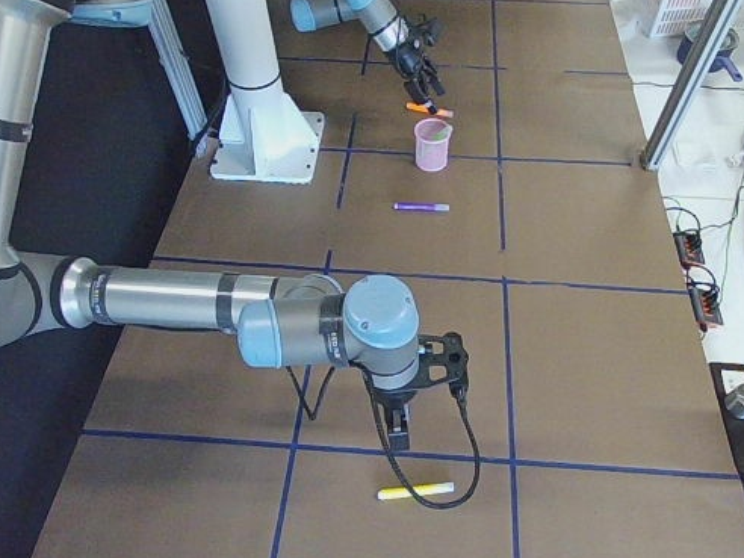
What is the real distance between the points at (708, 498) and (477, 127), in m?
1.043
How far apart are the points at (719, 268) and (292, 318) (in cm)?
119.8
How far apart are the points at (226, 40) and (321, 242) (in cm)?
47.4
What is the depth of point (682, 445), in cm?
102.5
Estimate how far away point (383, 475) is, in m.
0.994
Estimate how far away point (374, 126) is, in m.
1.542
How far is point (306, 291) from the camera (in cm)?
66.4
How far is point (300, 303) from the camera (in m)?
0.606
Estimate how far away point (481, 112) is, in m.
1.574
